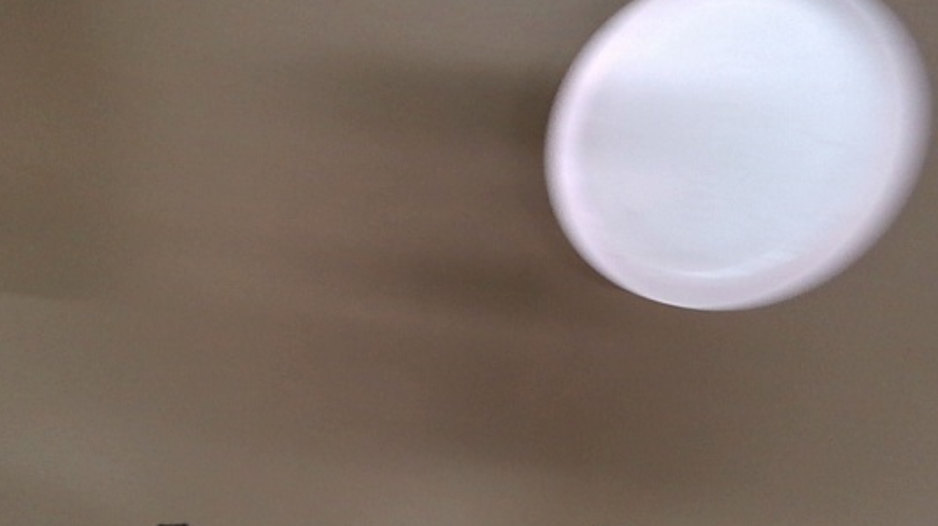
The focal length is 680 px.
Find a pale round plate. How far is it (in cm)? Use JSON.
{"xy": [739, 137], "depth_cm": 37.4}
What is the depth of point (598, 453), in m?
0.468
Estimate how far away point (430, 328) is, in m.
0.449
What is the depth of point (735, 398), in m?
0.438
